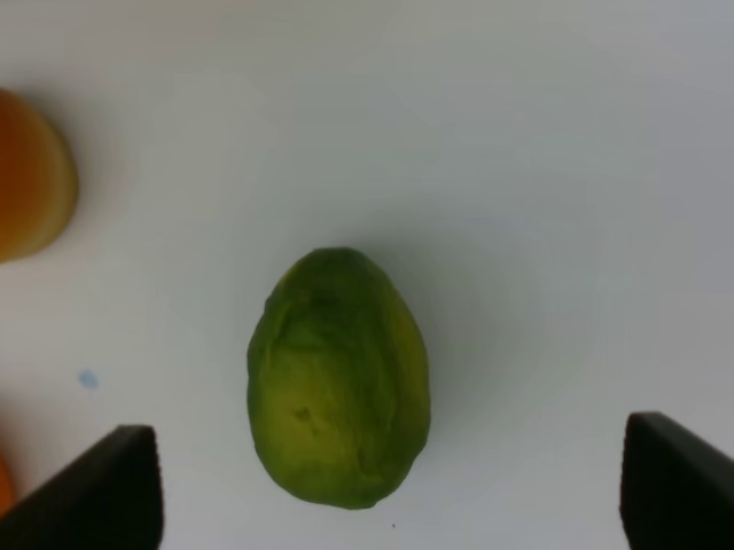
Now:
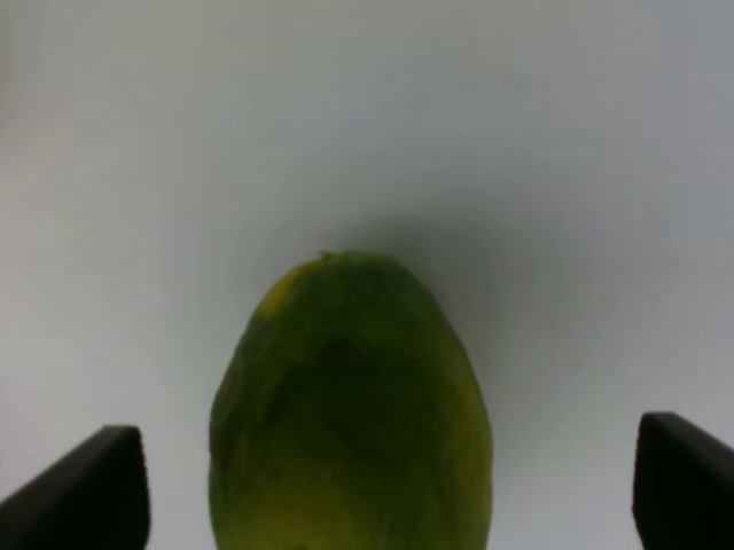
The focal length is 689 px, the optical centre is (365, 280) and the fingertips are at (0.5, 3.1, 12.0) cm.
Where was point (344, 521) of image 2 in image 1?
[328, 391]
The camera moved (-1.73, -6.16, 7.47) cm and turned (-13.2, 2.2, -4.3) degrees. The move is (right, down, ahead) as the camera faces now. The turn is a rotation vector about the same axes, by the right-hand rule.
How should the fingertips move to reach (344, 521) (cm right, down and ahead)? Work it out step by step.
Same point in image 1: (328, 391)
Lens distortion: small
Without the rotation = (328, 391) rotated by (13.2, -2.2, 4.3) degrees = (300, 227)
Shift in y = 227 - 521 = -294 px
Pixels from centre = 227 - 280 = -53 px
Depth = (focal length × move down - pixels from centre × move ahead) / shift = (689 × (-6.16) - (-53) × 7.47) / (-294) = (-4244.24 - (-395.91)) / (-294) = -3848.33 / (-294) = 13.1 cm
Right of the camera = (x - centre x) × depth / focal length = (344 - 365) × 13.1 / 689 = -0.4 cm
Down from the camera = (y - centre y) × depth / focal length = (521 - 280) × 13.1 / 689 = 4.6 cm
Offset = (right, down, depth) - fingertips = (-0.4, 4.6, 13.1) - (0.5, 3.1, 12.0) = (-0.9, 1.5, 1.1) cm
Between the fingers? no
